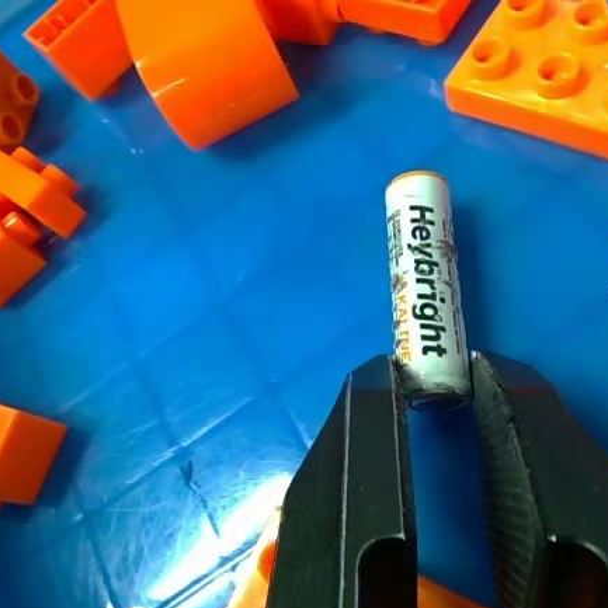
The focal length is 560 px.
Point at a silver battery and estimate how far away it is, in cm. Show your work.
Position in the image: (426, 287)
Opposite edges: (393, 290), (460, 282)
Size in the image = sqrt((460 - 393)^2 + (290 - 282)^2) = 67 px
True size ≈ 1.3 cm
Depth = focal length * true size / size in the image = 560 * 1.3 / 67 = 10.9 cm
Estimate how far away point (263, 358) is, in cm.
12.2
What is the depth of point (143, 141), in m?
0.159
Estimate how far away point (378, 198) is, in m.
0.129
